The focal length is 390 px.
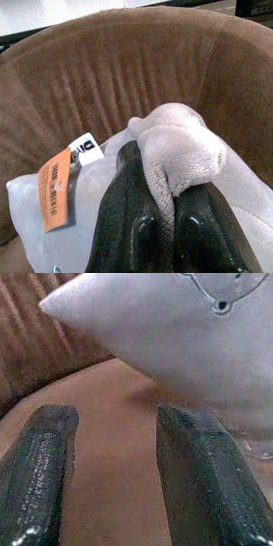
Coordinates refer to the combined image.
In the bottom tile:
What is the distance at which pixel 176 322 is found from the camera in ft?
1.335

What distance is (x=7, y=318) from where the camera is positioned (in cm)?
69.3

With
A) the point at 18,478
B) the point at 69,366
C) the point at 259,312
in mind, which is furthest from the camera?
the point at 69,366

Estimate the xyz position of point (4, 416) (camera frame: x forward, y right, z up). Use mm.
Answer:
(756, -261, -15)

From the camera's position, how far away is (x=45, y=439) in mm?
76

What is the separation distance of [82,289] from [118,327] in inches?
2.25

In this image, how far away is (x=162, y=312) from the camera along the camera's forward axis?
1.315 feet

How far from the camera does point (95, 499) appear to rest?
22.79 inches

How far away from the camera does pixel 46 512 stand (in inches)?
2.43

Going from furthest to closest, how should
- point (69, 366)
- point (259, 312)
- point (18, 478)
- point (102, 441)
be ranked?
point (69, 366), point (102, 441), point (259, 312), point (18, 478)

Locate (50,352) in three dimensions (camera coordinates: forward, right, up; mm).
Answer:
(763, -170, 112)

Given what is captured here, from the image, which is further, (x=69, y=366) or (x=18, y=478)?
(x=69, y=366)

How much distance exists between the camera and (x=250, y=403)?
1.589ft

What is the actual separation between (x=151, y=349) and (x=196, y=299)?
79mm

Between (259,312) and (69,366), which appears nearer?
(259,312)

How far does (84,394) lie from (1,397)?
0.533ft

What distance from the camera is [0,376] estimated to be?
722 millimetres

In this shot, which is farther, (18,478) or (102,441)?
(102,441)

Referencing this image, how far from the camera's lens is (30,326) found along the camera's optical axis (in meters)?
0.719

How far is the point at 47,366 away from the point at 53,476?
733 millimetres

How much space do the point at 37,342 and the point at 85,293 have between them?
351mm

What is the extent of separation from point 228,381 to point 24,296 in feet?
1.415

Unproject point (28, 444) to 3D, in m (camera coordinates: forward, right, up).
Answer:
(0.075, -0.021, -0.007)
